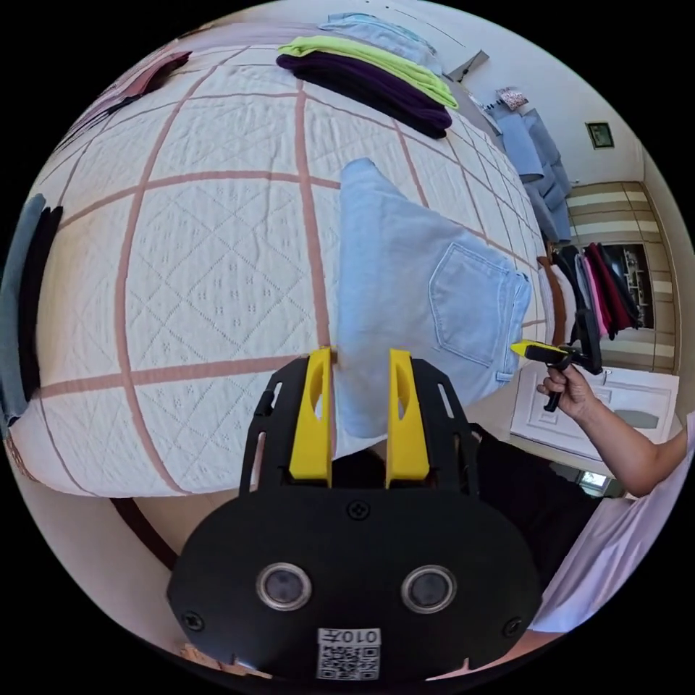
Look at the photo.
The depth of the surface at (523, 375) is 173.3 cm.
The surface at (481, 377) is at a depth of 28.6 cm.
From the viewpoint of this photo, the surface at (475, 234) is 28.5 cm away.
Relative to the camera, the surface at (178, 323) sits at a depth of 12.2 cm.
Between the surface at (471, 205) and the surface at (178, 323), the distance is 47.6 cm.
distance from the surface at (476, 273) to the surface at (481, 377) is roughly 16.4 cm
